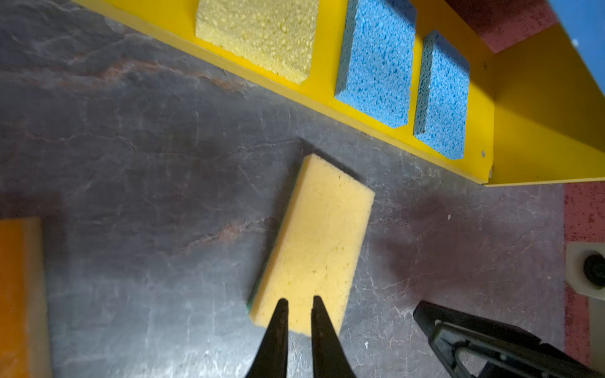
**How far from the camera would you say the spot at pixel (468, 153) is, in millimetres? Roughly is fine. Digits only.**
283

**depth of the spot at pixel (132, 260)
[millimetres] Roughly is fine. Digits only.**
124

**Tell me if the spot at pixel (192, 16) is nearer to the camera than 60 millimeters.**
nope

**Find the distance between the spot at pixel (385, 67) and the camera. [millimetres] Roughly is fine. Digits only.**
192

**What is the distance between the camera and the spot at pixel (188, 115), in millimetres? Roughly is fine. Digits only.**
142

**Does the gap between the lens and the spot at pixel (255, 307) exceed 60 millimeters?**
yep

**What is the depth value of the spot at pixel (146, 42), in millimetres? Roughly is fine. Digits only.**
133

